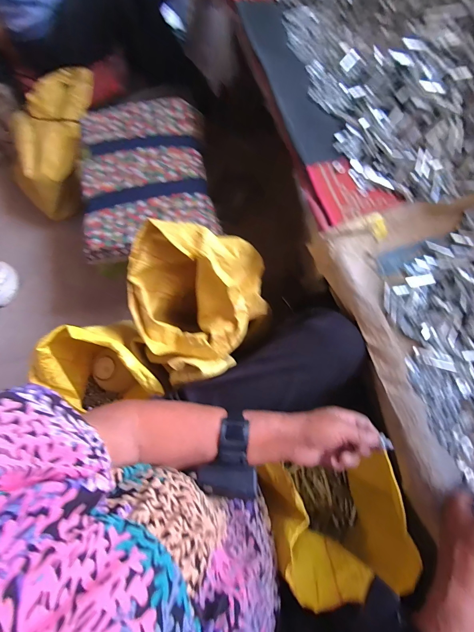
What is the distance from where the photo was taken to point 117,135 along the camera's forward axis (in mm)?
813

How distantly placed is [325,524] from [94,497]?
553mm

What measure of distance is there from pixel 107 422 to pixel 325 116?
64.7 centimetres

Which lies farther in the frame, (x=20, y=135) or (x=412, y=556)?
(x=20, y=135)

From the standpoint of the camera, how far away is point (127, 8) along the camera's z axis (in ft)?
2.73

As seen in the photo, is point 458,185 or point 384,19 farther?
point 384,19

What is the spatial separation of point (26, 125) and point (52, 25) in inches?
10.80

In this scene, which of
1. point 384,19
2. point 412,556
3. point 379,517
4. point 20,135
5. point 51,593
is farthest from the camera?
point 20,135

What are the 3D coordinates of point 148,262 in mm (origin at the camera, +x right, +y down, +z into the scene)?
(-173, -105, 597)

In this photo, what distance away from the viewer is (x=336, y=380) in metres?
0.46

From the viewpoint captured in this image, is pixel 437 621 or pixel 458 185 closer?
pixel 437 621

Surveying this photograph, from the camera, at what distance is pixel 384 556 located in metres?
0.47

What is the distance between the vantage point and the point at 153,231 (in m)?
0.59

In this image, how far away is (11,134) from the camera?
3.198 ft

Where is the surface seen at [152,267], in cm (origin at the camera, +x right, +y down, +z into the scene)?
(-16.9, -9.6, 60.3)

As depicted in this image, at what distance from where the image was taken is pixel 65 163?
923 millimetres

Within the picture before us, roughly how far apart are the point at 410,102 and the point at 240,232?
646 mm

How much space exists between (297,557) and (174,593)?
1.065 ft

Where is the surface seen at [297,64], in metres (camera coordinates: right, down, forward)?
(0.127, -0.525, 0.636)

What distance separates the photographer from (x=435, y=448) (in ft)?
1.39

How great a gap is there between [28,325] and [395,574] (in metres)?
1.22

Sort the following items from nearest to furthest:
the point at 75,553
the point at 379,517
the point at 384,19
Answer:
the point at 75,553 < the point at 379,517 < the point at 384,19

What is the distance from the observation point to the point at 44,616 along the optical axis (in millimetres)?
154
